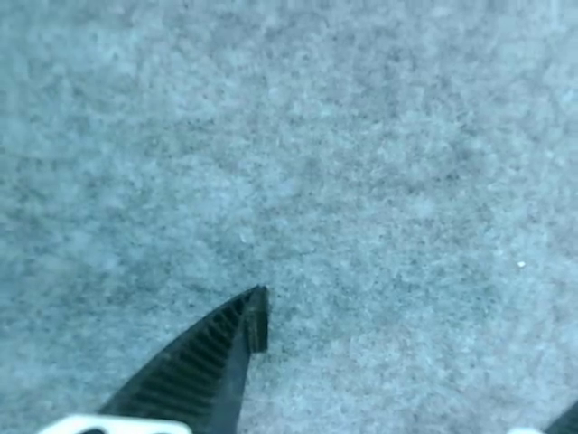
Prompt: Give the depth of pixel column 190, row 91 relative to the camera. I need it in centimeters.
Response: 11.2

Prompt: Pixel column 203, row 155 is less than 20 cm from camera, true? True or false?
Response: true

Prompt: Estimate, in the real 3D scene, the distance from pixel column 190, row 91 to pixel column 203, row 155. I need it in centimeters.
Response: 1.7

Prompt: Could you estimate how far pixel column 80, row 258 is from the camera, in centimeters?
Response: 11.1

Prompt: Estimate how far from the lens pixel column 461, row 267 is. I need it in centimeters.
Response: 12.3

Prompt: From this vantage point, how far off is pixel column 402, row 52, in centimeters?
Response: 11.8

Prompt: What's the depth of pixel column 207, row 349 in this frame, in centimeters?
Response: 9.2

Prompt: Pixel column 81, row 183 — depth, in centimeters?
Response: 11.0

